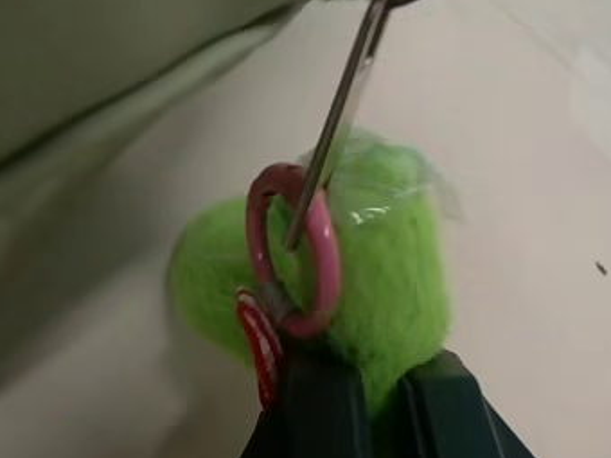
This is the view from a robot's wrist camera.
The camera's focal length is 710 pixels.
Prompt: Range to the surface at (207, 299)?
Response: approximately 11.6 cm

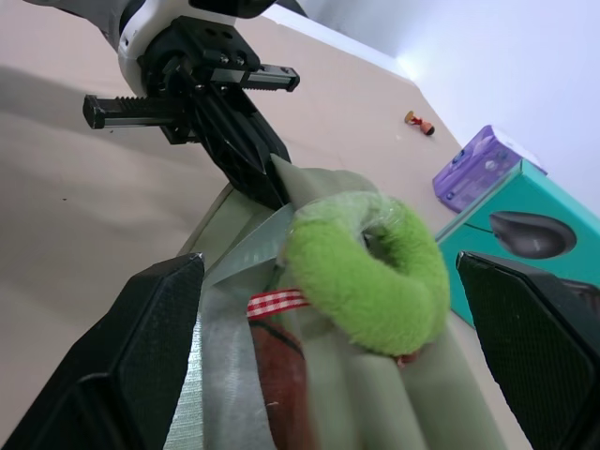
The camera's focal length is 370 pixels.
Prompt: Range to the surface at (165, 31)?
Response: approximately 18.1 cm

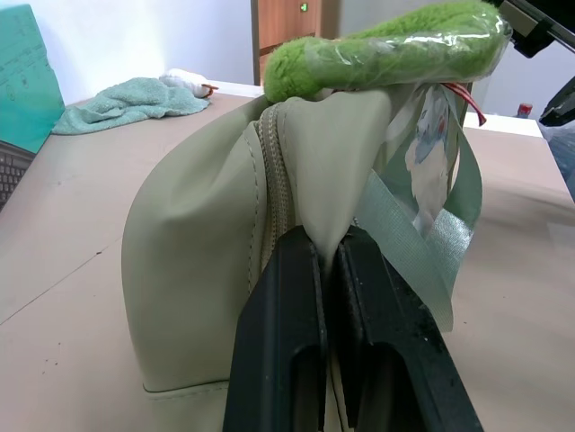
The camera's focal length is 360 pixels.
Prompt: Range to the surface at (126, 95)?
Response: approximately 58.5 cm

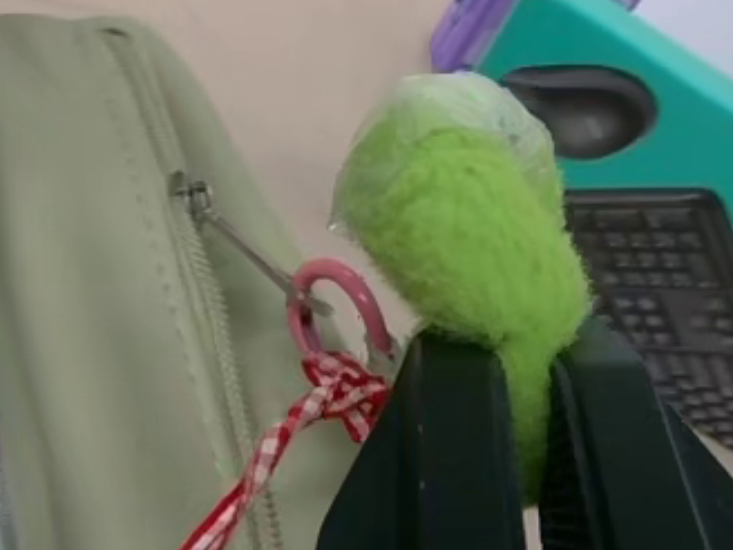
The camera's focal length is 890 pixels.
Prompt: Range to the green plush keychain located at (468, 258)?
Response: approximately 8.1 cm

